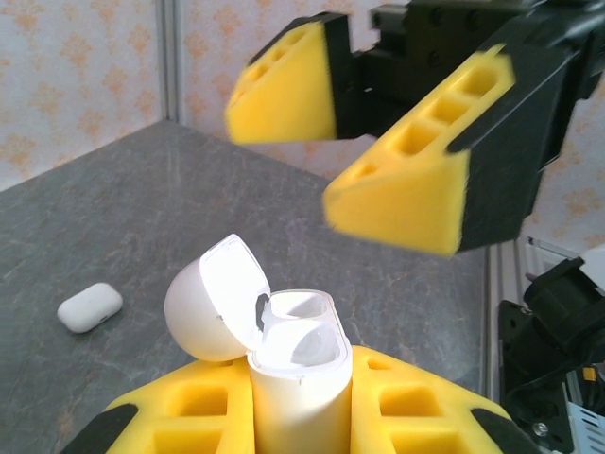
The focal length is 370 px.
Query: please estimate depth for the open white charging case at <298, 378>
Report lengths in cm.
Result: 6.5
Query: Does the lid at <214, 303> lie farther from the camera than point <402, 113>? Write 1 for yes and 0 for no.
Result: 0
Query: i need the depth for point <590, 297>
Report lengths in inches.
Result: 14.1
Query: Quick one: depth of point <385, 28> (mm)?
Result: 175
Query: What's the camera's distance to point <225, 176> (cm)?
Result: 68.1
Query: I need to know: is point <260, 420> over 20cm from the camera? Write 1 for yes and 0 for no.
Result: 0
